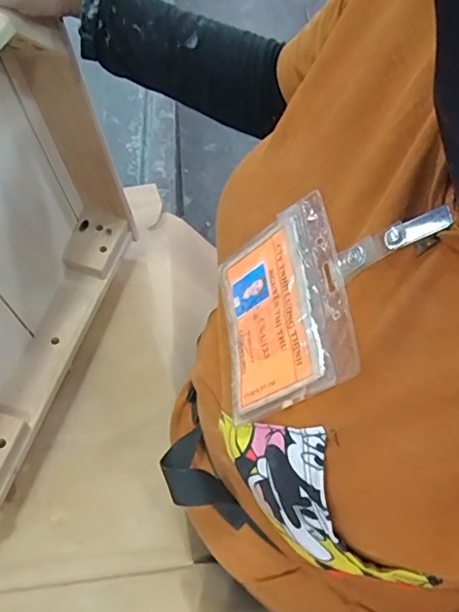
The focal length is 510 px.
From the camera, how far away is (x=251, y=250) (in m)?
0.288

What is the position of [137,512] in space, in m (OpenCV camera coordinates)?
(-0.101, 0.226, 0.562)

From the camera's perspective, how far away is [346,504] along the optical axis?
21.4 cm

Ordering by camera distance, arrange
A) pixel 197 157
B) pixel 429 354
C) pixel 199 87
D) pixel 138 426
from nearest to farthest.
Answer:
pixel 429 354
pixel 199 87
pixel 138 426
pixel 197 157

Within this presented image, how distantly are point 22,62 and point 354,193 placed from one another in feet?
1.310

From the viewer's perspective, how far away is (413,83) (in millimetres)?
234

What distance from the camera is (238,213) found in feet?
0.986

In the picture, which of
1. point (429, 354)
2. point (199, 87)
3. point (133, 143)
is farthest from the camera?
point (133, 143)

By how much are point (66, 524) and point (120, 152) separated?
604mm

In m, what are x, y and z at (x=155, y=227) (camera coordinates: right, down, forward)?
(-0.112, -0.119, 0.771)

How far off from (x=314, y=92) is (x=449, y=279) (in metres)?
0.145

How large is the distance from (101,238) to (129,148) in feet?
1.013

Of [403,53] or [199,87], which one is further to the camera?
[199,87]

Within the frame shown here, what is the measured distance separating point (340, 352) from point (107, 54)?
0.374 m

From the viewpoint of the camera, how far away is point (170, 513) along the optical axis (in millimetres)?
563

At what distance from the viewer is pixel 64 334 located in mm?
603

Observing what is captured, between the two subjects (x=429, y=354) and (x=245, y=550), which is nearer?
(x=429, y=354)

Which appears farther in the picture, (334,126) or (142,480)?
(142,480)

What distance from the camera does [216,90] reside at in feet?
1.457

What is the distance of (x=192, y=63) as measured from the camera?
431 mm

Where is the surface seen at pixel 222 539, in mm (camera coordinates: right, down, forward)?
(-5, 181, 400)

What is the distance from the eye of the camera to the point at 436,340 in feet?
0.650

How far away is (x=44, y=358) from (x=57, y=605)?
0.252 meters
